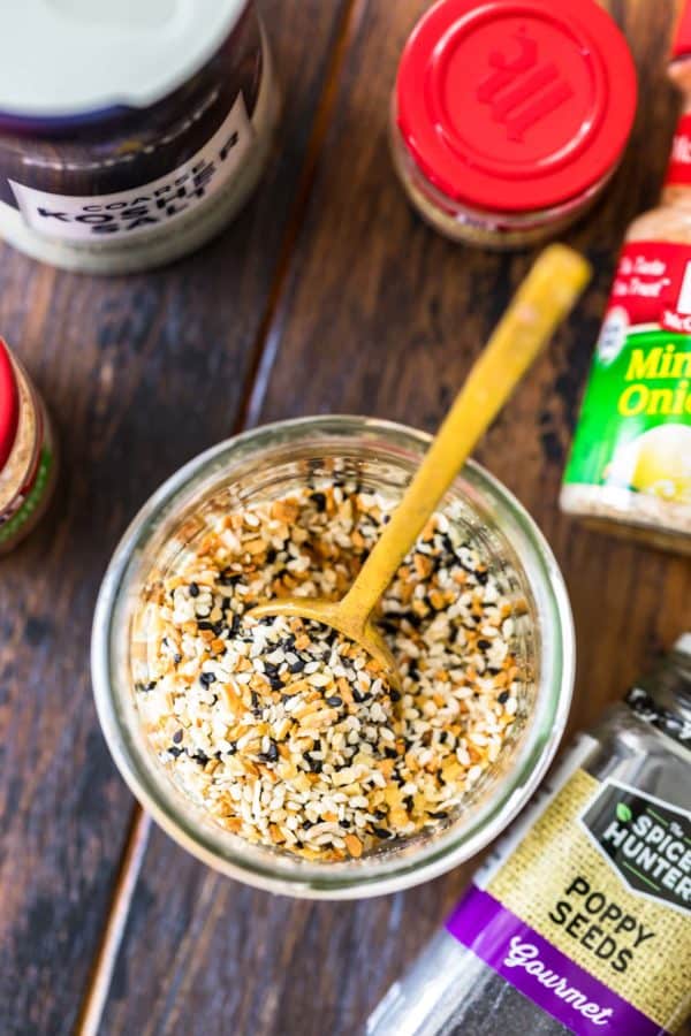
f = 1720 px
For the glass jar at x=389, y=475, the width is 0.10 metres.
The clear glass jar rim is approximately 0.09 metres in width.
To grasp the everything bagel seasoning, the gripper must open about 0.08 metres.
